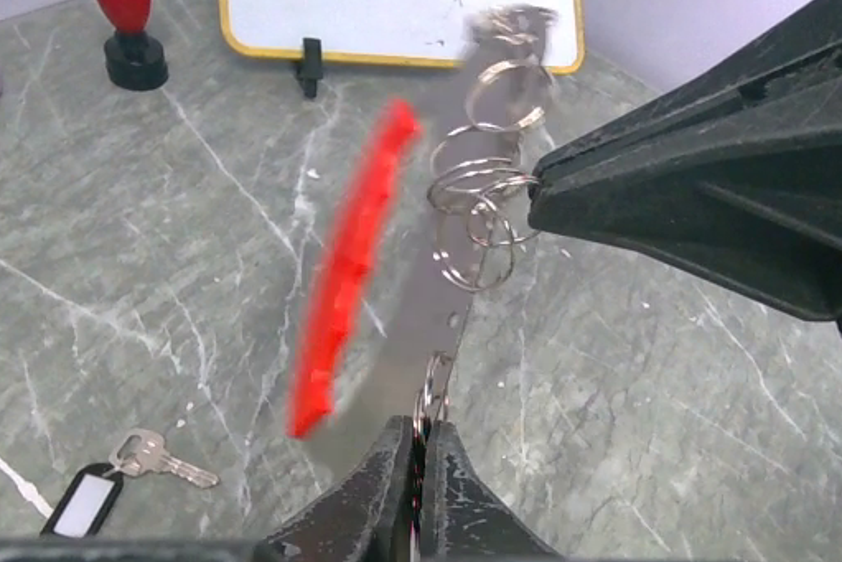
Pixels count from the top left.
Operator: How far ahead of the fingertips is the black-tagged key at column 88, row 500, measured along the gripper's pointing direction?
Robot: I'd say 59 millimeters.
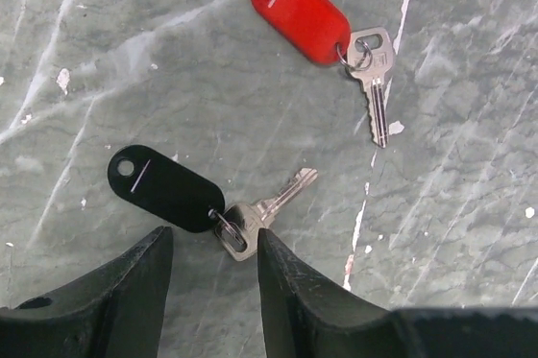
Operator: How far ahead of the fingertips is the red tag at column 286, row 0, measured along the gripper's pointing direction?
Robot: I'd say 70 millimeters.
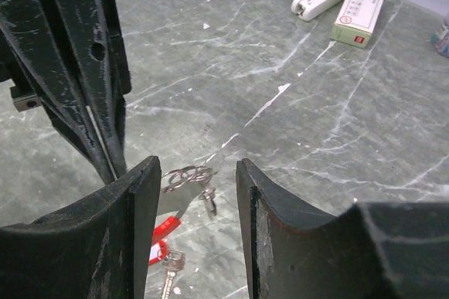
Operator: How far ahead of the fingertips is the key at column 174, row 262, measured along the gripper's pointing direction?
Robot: I'd say 14 millimeters.
